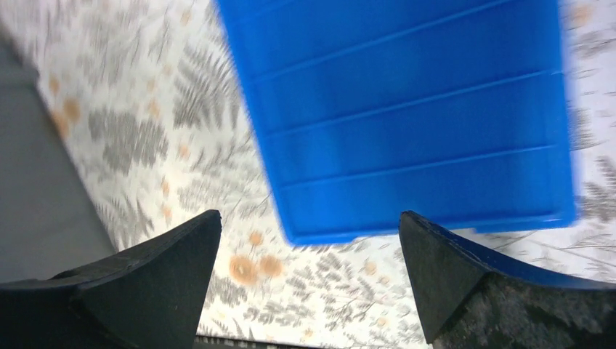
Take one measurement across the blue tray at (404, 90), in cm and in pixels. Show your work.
True size ≈ 18.8 cm
Edges: (253, 123), (564, 101)
Size in pixels = √((564 - 253)² + (123 - 101)²) = 312 px
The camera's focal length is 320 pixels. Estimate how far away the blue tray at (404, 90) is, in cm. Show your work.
Depth = focal length · true size / size in pixels = 320 · 18.8 / 312 = 19.3 cm
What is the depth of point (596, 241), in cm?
24.8
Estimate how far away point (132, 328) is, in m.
0.08
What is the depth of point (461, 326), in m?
0.09
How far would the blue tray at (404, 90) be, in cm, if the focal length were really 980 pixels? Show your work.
Depth = focal length · true size / size in pixels = 980 · 18.8 / 312 = 59.1 cm
